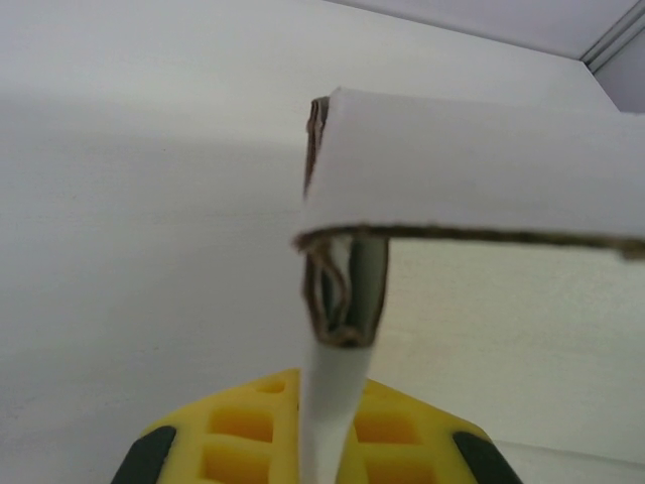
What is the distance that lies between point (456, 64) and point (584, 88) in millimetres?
264

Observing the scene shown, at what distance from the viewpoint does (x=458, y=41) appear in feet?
1.716

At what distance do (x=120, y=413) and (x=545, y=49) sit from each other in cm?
74.1

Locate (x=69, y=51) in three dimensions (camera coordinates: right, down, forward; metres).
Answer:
(-0.180, -0.136, 0.281)

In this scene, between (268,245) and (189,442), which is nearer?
(189,442)

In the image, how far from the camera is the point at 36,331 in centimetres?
18.9

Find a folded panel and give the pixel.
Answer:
[464, 182]

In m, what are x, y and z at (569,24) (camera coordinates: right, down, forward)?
(0.383, -0.331, 0.597)

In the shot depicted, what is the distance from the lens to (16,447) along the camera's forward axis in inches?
6.53

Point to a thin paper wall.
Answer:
(338, 403)

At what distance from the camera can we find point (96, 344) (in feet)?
0.641

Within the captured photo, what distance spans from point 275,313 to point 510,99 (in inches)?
17.03

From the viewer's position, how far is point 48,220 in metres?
0.217

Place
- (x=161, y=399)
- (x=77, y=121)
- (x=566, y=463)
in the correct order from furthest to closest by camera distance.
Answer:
(x=77, y=121), (x=161, y=399), (x=566, y=463)

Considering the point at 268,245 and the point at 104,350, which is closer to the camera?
the point at 104,350

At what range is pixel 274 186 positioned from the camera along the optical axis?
0.287 metres

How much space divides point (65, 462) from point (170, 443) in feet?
0.502

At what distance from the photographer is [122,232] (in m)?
0.229

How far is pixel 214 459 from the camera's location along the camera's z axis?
5.8 cm
